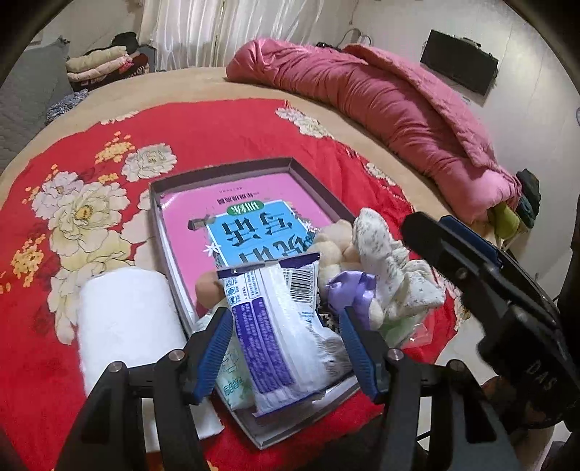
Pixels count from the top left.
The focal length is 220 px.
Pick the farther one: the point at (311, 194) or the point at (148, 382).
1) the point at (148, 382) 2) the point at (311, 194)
2
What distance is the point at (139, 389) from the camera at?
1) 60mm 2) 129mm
1
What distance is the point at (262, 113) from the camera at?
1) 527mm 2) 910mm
1
